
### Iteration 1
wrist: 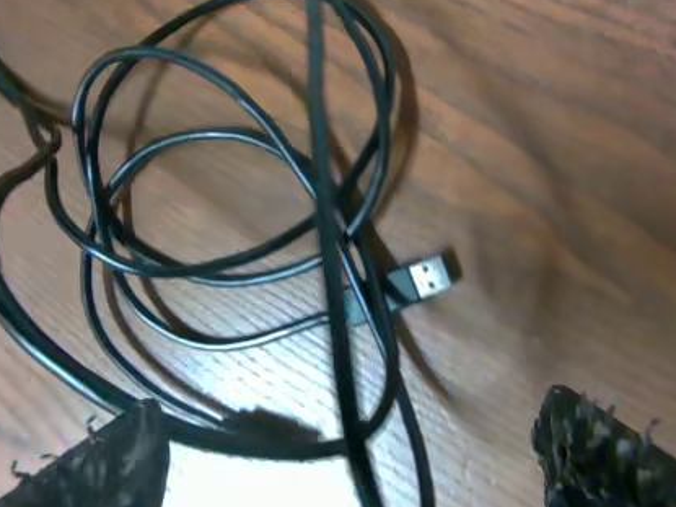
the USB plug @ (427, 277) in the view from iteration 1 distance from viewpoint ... 19.2 cm

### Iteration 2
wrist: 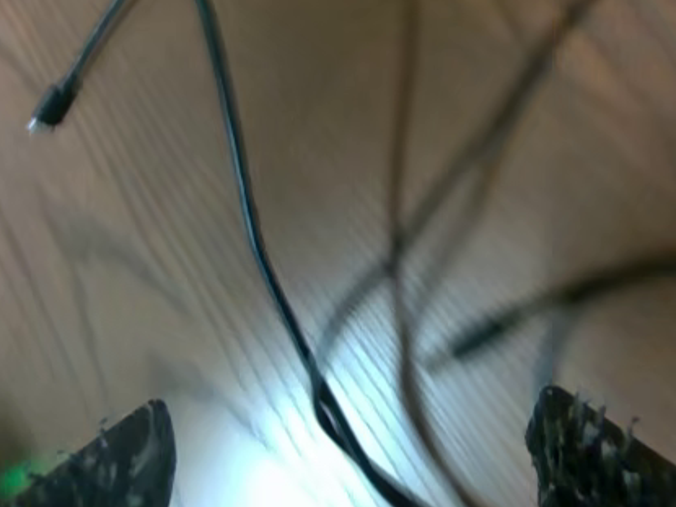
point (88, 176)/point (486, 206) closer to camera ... point (486, 206)
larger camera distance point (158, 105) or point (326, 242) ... point (158, 105)

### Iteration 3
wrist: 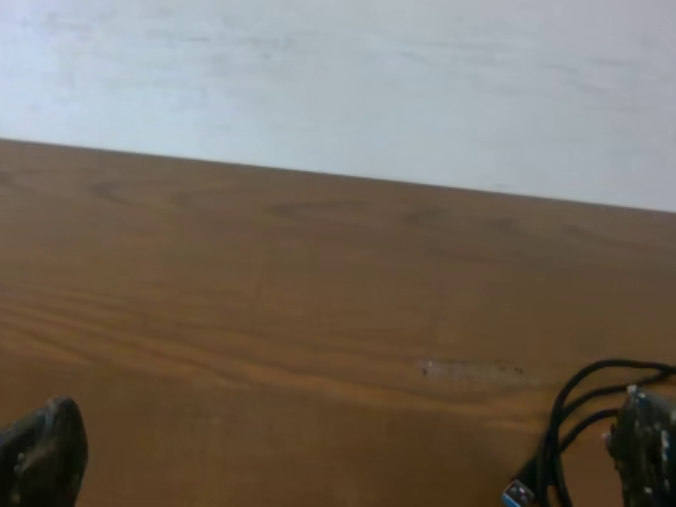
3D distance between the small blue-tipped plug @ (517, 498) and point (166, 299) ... 27.4 cm
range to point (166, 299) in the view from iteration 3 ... 40.2 cm

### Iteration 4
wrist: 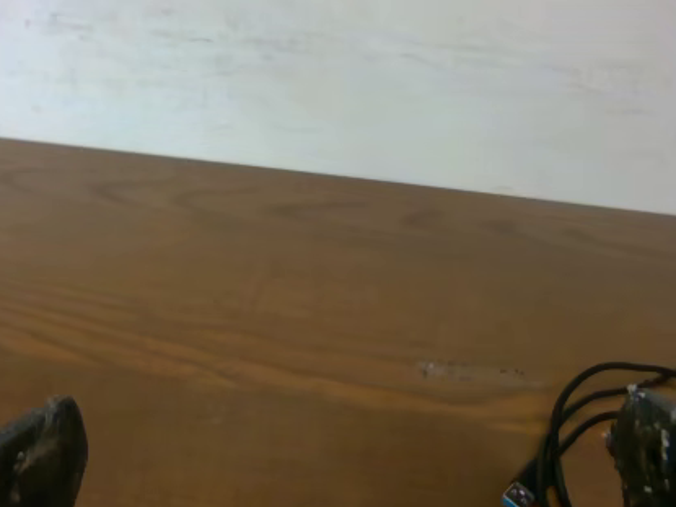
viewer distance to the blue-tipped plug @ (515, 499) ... 27.2 cm
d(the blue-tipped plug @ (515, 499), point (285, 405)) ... 13.8 cm
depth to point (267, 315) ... 39.4 cm
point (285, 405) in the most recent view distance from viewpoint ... 32.1 cm
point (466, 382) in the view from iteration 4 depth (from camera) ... 34.6 cm

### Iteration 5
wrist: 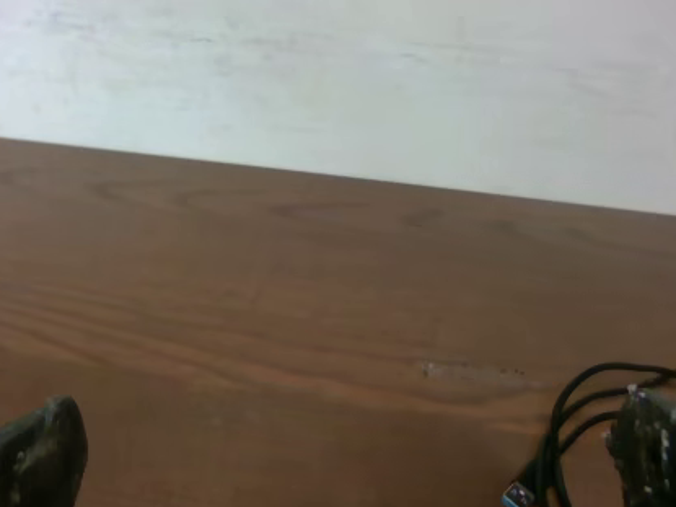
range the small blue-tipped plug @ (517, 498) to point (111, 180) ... 50.0 cm
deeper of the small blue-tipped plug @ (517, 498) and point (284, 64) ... point (284, 64)
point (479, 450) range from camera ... 30.1 cm
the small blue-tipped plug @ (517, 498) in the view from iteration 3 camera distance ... 27.2 cm
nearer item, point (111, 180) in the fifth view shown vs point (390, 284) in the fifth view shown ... point (390, 284) in the fifth view shown
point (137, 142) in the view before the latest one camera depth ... 64.8 cm
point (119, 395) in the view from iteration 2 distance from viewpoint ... 26.9 cm
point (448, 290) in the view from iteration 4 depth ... 43.6 cm
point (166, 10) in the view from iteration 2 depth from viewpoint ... 26.2 cm
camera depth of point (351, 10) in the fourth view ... 54.1 cm
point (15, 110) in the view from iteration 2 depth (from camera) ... 30.3 cm
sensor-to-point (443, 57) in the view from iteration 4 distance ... 55.0 cm
